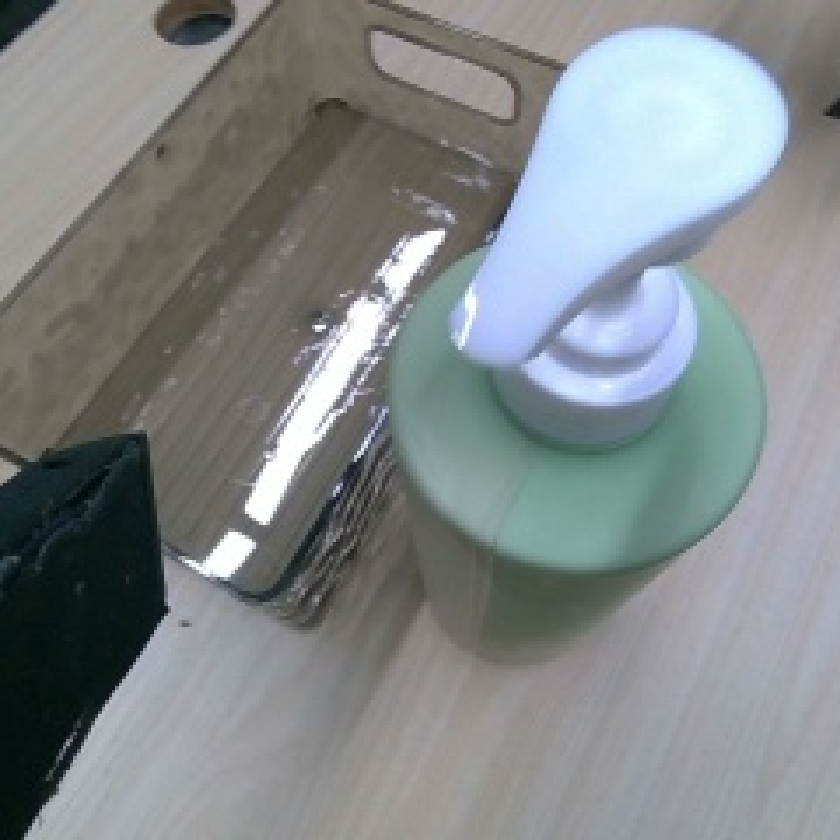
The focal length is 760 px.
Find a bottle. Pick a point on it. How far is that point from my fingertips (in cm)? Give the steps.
Where the fingertips would meet: pixel (522, 470), depth ≈ 11.4 cm
Bottle: pixel (575, 390), depth ≈ 13.0 cm
Ahead = object depth − fingertip depth = 13.0 − 11.4 = 1.6 cm
Right of the fingertips ≈ 1.0 cm
Down from the fingertips ≈ -1.3 cm
Distance = √(ahead² + right² + down²) = √(1.6² + 1.0² + (-1.3)²) = 2.3 cm
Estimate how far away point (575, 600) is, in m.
0.17
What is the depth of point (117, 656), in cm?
8.0
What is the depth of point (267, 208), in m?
0.40
